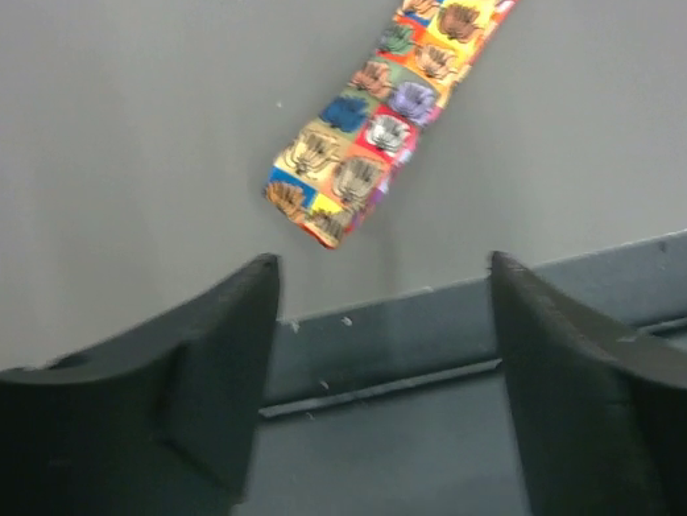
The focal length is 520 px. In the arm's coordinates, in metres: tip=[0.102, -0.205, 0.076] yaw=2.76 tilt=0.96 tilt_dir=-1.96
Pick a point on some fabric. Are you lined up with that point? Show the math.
Fabric: at (336, 169)
Where the gripper would land, going straight down: (374, 261)
Offset right in the image: about -0.013 m
Offset up in the image: about 0.033 m
Image right, in the arm's axes = (cos(yaw), sin(yaw)) = (cos(2.76), sin(2.76)) = (-0.928, 0.372)
Image up, in the arm's axes = (-sin(yaw), cos(yaw)) = (-0.372, -0.928)
Move = offset right * image right + offset up * image up = -0.013 * (-0.928, 0.372) + 0.033 * (-0.372, -0.928) = (0.000, -0.035) m
Target = tip + move = (0.102, -0.205) + (0.000, -0.035) = (0.102, -0.240) m
Length of the move = sqrt(0.000^2 + (-0.035)^2) = 0.035 m
Lined up (within 0.02 m)? 0.035 >= 0.02, so no
